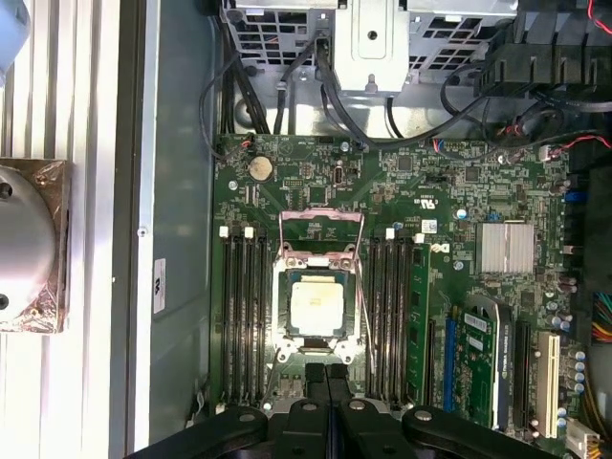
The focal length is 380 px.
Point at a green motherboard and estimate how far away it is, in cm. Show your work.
Position in the image: (455, 231)
Edges: (213, 282), (568, 302)
Size in pixels = √((568 − 213)² + (302 − 282)²) = 356 px
Real size ≈ 30.6 cm
Distance = focal length × real size / size in pixels = 380 × 30.6 / 356 = 32.7 cm
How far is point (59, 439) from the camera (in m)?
0.35
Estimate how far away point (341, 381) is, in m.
0.14
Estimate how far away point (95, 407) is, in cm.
34.6
